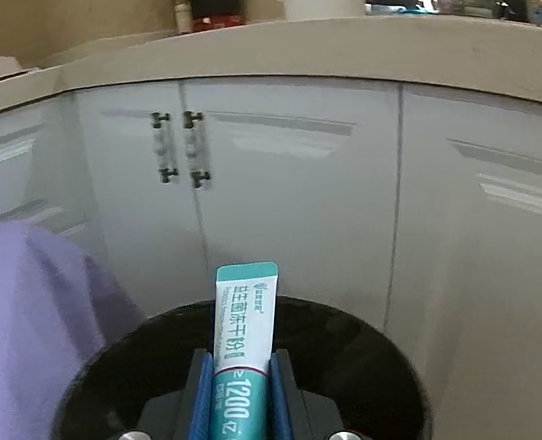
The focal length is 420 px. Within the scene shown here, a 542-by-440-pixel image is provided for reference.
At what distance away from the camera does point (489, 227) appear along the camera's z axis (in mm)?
373

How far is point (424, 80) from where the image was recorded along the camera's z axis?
1.128 feet

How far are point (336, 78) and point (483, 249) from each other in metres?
0.233

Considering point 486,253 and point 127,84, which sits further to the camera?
point 127,84

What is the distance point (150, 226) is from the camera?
31.54 inches

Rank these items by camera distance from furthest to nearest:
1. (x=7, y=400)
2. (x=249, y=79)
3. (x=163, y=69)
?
(x=163, y=69) > (x=249, y=79) > (x=7, y=400)

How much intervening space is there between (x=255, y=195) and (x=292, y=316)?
0.791ft

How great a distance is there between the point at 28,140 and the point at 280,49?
639 millimetres

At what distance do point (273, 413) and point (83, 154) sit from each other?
93.4cm

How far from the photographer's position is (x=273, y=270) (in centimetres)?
15.8

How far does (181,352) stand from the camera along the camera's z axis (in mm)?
375

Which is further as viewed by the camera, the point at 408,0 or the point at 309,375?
the point at 408,0

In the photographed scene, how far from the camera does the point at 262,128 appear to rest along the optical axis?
0.529 m

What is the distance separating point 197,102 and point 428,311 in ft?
1.381

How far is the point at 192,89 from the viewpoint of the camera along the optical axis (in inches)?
22.98

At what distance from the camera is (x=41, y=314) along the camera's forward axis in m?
0.321

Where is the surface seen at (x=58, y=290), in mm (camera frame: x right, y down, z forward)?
(-240, 77, 426)

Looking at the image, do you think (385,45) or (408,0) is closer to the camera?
(385,45)

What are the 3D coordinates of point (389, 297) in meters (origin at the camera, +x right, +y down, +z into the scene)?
(0.144, 0.092, 0.489)

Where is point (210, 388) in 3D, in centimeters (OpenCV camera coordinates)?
(-1.6, 4.5, 10.5)

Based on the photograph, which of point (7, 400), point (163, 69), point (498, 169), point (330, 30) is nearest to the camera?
point (7, 400)

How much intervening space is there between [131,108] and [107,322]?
388 millimetres

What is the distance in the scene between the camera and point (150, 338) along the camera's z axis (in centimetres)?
35.9
